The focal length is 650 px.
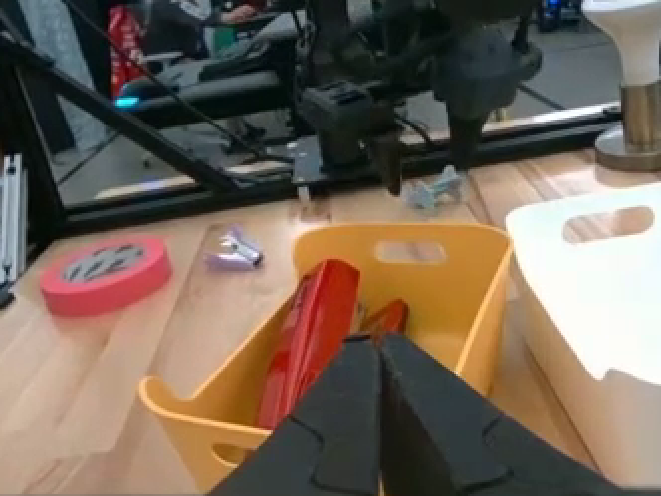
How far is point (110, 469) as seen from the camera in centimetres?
35.7

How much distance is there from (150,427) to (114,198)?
47.0 cm

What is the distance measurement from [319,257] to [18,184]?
1.417ft

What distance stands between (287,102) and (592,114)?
0.530 meters

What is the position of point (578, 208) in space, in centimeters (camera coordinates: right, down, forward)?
(15.4, -2.5, 40.3)

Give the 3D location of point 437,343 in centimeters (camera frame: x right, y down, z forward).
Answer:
(6.7, 6.1, 41.2)

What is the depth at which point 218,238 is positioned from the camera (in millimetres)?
663

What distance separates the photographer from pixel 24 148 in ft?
2.311

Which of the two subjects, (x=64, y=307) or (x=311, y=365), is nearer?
(x=311, y=365)

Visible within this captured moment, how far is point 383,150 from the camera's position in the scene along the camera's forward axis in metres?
0.490

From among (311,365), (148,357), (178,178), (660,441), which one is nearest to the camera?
(660,441)

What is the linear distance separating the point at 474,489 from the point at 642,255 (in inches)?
15.42

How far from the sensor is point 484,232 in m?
0.381

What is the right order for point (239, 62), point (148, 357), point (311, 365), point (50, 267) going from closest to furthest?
1. point (311, 365)
2. point (148, 357)
3. point (50, 267)
4. point (239, 62)

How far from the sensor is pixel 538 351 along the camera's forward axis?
0.366 meters

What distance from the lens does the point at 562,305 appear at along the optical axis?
41.2 centimetres

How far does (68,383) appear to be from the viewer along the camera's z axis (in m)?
0.450

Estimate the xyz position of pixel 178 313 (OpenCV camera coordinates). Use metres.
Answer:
(-0.123, 0.053, 0.520)

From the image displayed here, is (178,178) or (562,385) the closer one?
(562,385)

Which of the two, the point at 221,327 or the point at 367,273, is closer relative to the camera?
the point at 367,273

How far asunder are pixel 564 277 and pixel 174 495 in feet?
0.872

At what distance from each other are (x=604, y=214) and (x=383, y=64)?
0.178 meters

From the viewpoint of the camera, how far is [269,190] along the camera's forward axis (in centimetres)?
74.0
